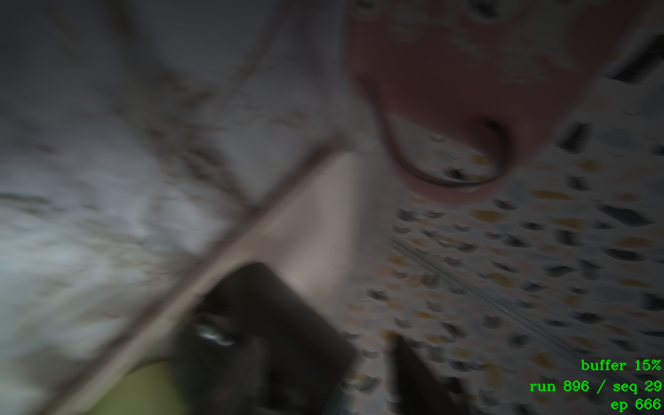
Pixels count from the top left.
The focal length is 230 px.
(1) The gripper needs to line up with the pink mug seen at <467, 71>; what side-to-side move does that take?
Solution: right 0.066 m
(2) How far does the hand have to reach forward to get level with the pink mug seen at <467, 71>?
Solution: 0.062 m
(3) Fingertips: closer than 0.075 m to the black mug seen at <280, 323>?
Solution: yep
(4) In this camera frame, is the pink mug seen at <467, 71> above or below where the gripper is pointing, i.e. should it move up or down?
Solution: up
